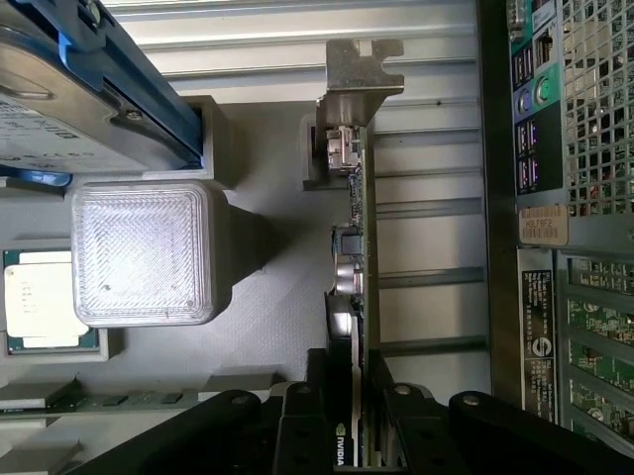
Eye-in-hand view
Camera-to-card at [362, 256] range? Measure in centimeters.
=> 15.1
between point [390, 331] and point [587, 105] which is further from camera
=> point [390, 331]
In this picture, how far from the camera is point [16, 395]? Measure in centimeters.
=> 19.5
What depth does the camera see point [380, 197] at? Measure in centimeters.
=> 22.0
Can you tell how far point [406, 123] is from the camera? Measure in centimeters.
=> 22.0
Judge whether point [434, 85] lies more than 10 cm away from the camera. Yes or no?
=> Yes
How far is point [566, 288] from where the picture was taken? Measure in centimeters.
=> 19.5
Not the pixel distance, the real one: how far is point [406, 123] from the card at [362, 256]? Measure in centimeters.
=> 10.5
